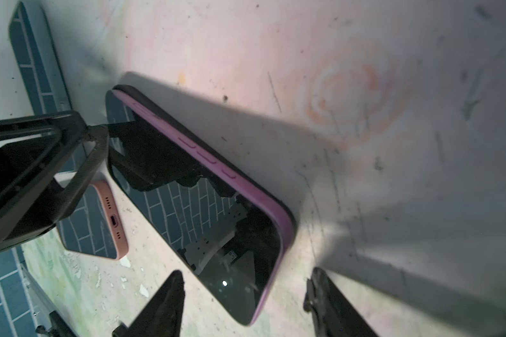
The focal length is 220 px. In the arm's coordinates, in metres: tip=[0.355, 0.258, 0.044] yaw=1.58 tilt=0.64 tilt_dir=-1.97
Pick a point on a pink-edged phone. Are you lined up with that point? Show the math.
Pink-edged phone: pixel (94, 222)
Going straight down, the gripper lands at: (260, 257)
Gap right in the picture ≈ -0.185 m
Gap up in the picture ≈ -0.038 m, after correcting for the viewing angle (in raw pixels, the point is above the landing spot)
Picture right, in the arm's axes = (cos(yaw), sin(yaw)) = (cos(1.58), sin(1.58)) = (-0.009, 1.000)
Picture up, in the arm's axes = (-sin(yaw), cos(yaw)) = (-1.000, -0.009)
Move = gap right × picture right + gap up × picture up = -0.185 × (-0.009, 1.000) + (-0.038) × (-1.000, -0.009) = (0.040, -0.185) m
Target = tip + move = (0.355, 0.258) + (0.040, -0.185) = (0.395, 0.073) m
Length of the move = √(0.040² + (-0.185)²) = 0.189 m
Lined up (within 0.02 m)? 0.189 ≥ 0.02, so no
